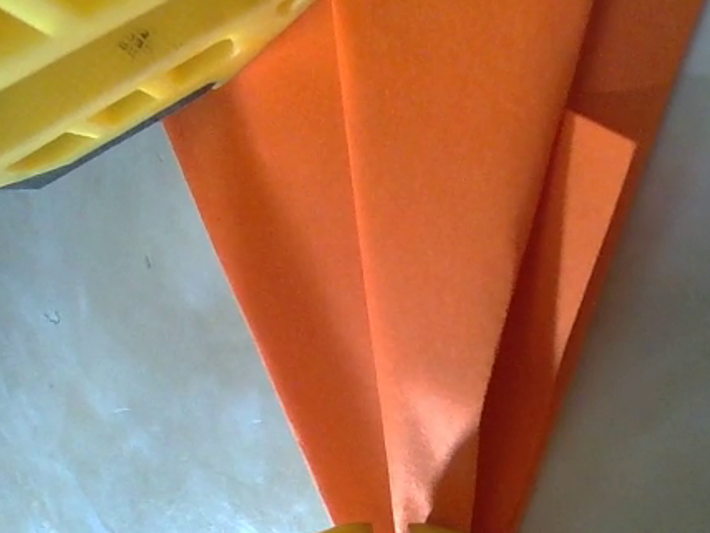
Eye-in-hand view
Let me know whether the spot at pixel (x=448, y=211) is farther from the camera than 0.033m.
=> Yep.
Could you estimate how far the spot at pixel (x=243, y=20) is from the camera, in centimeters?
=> 8.0
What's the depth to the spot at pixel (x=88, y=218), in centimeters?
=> 14.2
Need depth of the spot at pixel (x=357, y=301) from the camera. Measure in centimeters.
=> 9.3
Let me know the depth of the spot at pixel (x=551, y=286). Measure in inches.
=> 2.9
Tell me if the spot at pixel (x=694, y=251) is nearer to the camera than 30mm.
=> Nope.
